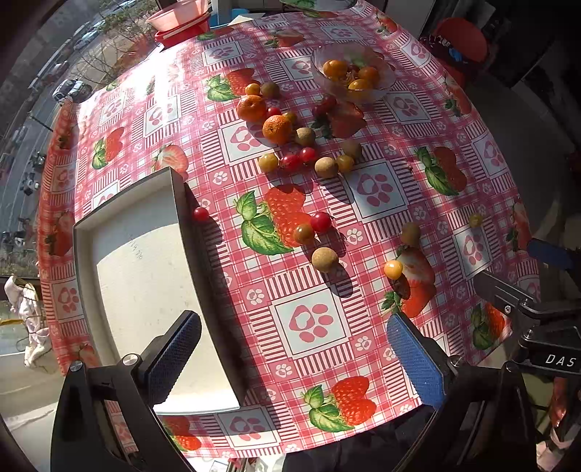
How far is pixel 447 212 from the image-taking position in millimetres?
246

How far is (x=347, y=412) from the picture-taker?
21.5 centimetres

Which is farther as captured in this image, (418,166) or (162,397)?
(418,166)

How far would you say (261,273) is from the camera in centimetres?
23.9

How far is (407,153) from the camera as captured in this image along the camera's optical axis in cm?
25.6

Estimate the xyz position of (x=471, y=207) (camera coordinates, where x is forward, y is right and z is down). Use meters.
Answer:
(0.247, 0.260, -0.058)

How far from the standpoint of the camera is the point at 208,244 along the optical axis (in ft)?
0.801

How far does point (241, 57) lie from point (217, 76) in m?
0.063

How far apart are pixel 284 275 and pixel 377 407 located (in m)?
0.207

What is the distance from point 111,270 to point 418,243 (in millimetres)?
406

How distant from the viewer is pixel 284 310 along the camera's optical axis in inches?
9.22

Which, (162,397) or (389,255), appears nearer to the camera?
(162,397)

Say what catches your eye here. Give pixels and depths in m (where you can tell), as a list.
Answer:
- glass bowl (384, 89)
- grey rectangular tray (180, 203): 0.223 m
- red tomato (200, 214): 0.232 m

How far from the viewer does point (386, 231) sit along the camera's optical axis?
24.4 cm

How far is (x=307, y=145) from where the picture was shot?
0.804 feet

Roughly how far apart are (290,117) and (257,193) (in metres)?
0.104

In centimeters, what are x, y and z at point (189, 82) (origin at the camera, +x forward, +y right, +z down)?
(27.8, -17.8, -28.3)

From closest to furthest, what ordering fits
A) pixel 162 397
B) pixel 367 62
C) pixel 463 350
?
pixel 162 397, pixel 463 350, pixel 367 62
